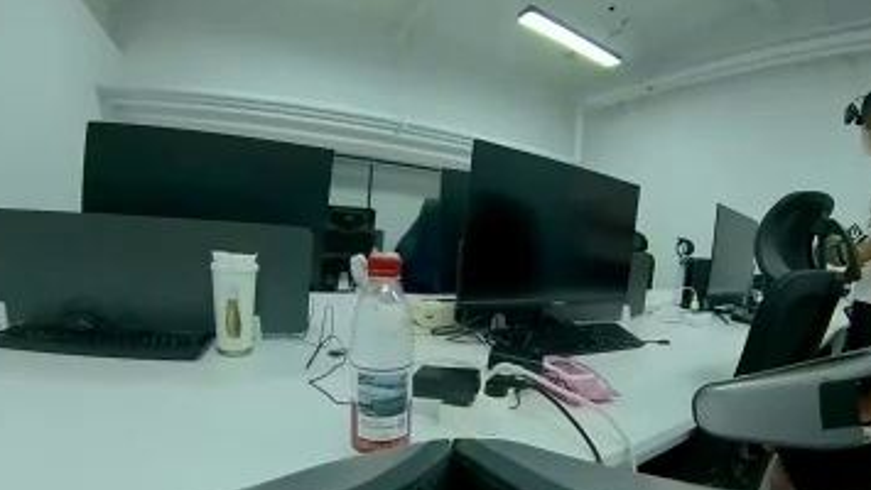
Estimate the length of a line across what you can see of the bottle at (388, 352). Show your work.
Real span ~ 5.9 cm
Opposite edges: (349, 352), (413, 352)
Span in the image = 413 - 349 = 64 px
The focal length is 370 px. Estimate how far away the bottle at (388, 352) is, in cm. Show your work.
Distance from the camera = focal length * real span / span in the image = 370 * 5.9 / 64 = 34.1 cm
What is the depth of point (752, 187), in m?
2.657
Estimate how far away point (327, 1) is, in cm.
300.4
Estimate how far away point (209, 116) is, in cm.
276.5
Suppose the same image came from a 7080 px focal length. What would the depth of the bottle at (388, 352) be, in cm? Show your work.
Distance from the camera = focal length * real span / span in the image = 7080 * 5.9 / 64 = 652.7 cm
